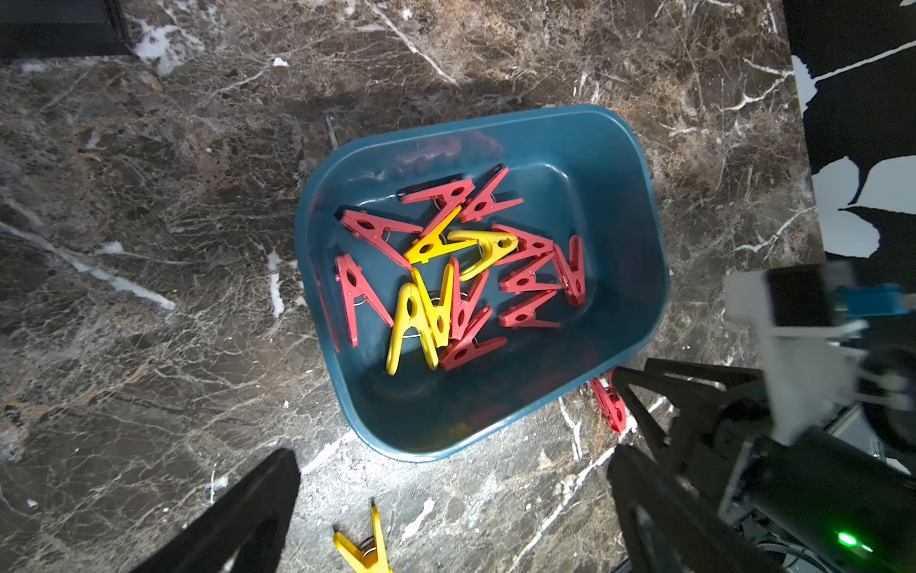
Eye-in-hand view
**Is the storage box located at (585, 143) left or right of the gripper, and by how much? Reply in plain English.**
Roughly 10.8 centimeters to the right.

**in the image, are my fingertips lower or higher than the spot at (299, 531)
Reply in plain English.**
In the image, the fingertips appear higher than the spot at (299, 531).

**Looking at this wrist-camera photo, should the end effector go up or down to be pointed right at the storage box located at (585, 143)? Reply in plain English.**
Direction: up.

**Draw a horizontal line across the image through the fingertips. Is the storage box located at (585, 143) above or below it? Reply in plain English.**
The storage box located at (585, 143) appears above the fingertips in the image.

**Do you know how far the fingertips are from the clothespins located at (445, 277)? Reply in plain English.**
Around 15.1 centimeters to the clothespins located at (445, 277).

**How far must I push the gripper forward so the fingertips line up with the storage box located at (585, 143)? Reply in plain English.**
Around 21.1 centimeters to go.

